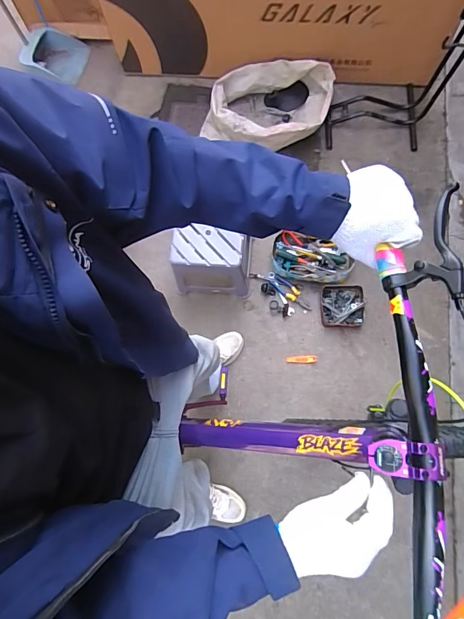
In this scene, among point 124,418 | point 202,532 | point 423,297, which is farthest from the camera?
point 423,297

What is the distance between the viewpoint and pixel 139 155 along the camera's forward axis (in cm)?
38.5

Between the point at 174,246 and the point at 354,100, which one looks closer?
the point at 174,246

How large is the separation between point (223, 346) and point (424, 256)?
78.6 cm

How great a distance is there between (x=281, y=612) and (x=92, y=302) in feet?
4.392

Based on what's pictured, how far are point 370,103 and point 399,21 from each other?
0.949ft

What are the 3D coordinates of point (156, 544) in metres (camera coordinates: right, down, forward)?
(-0.088, 0.276, 0.449)

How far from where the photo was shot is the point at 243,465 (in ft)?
4.302

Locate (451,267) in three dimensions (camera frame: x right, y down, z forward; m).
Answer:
(0.243, -0.047, 0.423)

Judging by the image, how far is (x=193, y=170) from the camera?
417 mm

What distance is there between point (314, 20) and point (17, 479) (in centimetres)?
177.1

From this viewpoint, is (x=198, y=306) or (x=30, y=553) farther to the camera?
(x=198, y=306)

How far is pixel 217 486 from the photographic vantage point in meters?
1.292

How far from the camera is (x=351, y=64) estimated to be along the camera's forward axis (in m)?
1.598

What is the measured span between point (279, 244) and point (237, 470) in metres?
0.832

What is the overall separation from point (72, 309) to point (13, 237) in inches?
2.49

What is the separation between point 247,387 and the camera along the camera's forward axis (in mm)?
1394

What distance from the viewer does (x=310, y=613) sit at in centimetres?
118.0

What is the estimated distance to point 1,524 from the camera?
10.10 inches

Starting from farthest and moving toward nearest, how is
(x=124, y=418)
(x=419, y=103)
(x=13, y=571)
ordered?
1. (x=419, y=103)
2. (x=124, y=418)
3. (x=13, y=571)

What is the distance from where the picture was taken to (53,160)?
0.300 metres

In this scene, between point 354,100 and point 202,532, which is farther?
point 354,100

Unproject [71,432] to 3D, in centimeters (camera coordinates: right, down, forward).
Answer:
(-15.2, 11.7, 36.3)
